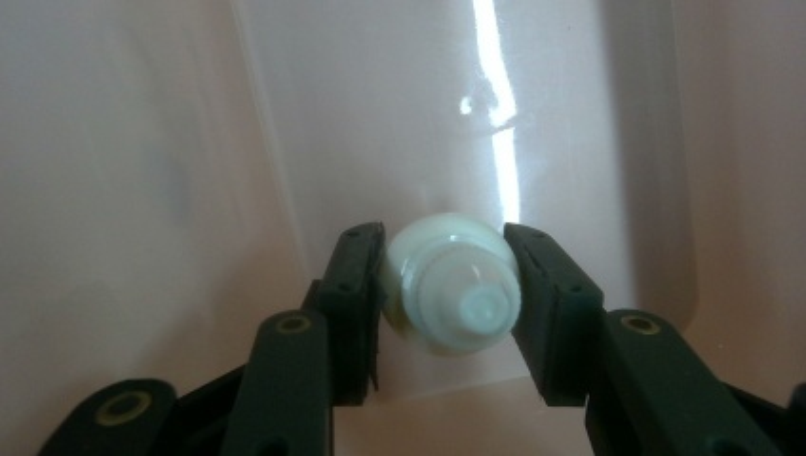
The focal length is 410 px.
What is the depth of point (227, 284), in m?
0.157
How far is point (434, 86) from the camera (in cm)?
14.5
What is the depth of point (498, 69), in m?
0.144
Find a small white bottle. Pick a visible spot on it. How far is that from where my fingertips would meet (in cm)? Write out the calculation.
Where the fingertips would meet: pixel (435, 252), depth ≈ 11.2 cm
Small white bottle: pixel (449, 270), depth ≈ 7.4 cm
Forward = object depth - fingertip depth = 7.4 - 11.2 = -3.8 cm
Right of the fingertips ≈ 0.0 cm
Down from the fingertips ≈ 0.1 cm
Total distance = √(forward² + right² + down²) = √((-3.8)² + 0.0² + 0.1²) = 3.8 cm
